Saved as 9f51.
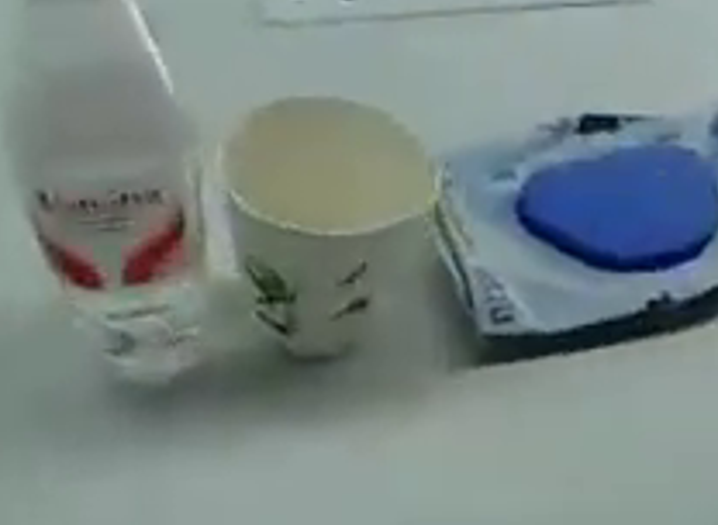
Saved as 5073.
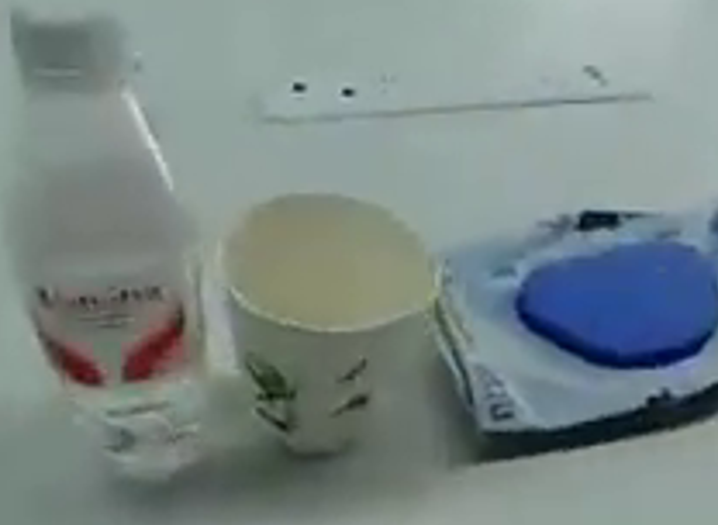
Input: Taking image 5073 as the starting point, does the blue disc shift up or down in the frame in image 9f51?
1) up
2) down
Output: 1)
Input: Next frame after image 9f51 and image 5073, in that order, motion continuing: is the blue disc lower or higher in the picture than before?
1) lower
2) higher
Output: 1)
